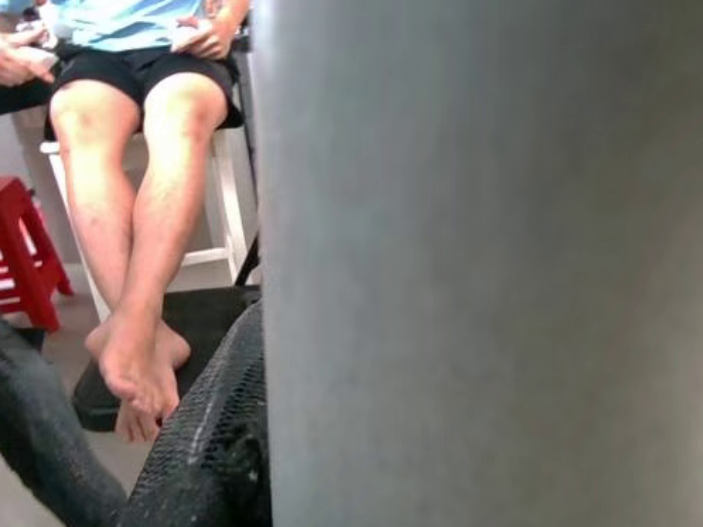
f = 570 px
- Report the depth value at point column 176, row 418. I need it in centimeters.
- 7.0 cm.
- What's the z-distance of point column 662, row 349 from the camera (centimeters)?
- 4.7 cm.
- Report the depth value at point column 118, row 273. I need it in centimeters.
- 102.7 cm.
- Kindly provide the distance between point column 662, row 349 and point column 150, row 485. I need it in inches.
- 2.1 in.
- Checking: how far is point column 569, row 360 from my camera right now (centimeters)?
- 4.7 cm.
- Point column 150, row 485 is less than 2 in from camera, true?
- Nope.
